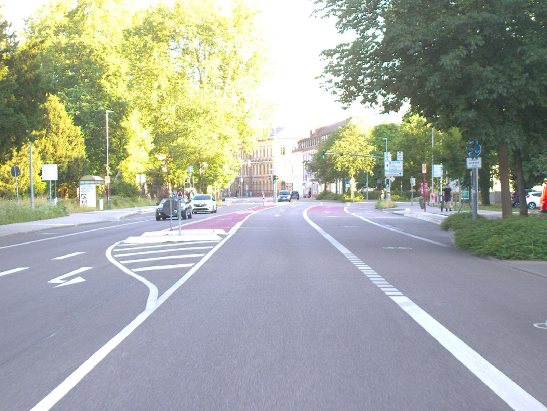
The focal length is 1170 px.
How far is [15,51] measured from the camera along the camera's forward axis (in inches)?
1796

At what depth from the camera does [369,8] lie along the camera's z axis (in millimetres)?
31109

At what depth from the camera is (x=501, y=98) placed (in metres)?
28.1

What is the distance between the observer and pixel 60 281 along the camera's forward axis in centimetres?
1989

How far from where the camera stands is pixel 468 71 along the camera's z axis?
30.0 m

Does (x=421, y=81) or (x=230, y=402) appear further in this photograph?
(x=421, y=81)

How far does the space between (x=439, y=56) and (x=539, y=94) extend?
3.09m

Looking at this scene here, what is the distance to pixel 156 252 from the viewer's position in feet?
91.6

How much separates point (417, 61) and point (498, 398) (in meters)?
23.3

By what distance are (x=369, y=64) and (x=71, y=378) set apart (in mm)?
21969

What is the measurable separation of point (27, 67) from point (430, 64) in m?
20.9

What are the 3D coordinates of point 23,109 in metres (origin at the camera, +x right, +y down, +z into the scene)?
(-9.16, -3.50, 42.95)

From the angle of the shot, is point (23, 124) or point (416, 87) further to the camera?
point (23, 124)

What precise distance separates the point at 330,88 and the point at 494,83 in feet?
15.4

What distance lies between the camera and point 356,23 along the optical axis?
32001mm

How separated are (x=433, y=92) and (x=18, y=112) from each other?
55.0ft

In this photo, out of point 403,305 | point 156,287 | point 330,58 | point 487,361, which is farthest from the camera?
point 330,58

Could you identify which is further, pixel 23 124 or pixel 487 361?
pixel 23 124

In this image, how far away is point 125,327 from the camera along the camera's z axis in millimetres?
12828

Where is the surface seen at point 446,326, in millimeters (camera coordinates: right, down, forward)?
(1949, 1356, 13163)

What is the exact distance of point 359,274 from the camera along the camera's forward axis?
829 inches

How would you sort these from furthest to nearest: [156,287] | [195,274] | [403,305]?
[195,274] → [156,287] → [403,305]

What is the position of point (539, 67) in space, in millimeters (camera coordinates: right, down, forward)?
(6803, -3493, 29810)
